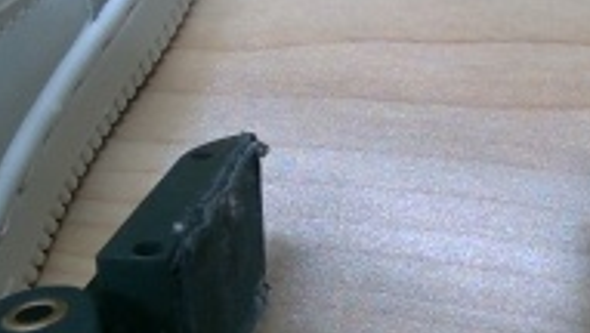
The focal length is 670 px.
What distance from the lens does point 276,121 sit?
0.12m

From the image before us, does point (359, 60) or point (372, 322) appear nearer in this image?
point (372, 322)

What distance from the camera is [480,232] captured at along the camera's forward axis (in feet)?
0.36

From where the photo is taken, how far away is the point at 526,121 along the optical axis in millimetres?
117

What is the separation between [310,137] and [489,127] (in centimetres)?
3.2

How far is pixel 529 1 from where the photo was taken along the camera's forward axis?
130 mm

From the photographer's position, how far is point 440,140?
0.386ft

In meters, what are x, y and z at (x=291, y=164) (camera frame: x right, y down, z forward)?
(0.000, 0.000, 0.119)

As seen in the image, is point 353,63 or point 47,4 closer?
point 47,4

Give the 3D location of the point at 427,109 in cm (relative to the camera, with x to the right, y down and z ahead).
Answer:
(2.5, -1.0, 12.1)

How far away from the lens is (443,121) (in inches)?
4.71

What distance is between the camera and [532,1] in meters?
0.13

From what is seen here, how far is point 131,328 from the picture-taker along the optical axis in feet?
0.23

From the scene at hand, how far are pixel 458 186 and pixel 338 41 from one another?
0.04 meters

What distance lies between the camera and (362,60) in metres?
0.13

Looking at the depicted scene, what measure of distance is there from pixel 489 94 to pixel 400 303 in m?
0.04

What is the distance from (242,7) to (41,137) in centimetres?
4.9

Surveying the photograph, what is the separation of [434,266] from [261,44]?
55mm

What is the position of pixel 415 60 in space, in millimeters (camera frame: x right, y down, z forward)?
(23, -20, 127)

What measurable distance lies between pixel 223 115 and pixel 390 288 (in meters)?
0.04

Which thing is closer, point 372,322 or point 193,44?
point 372,322
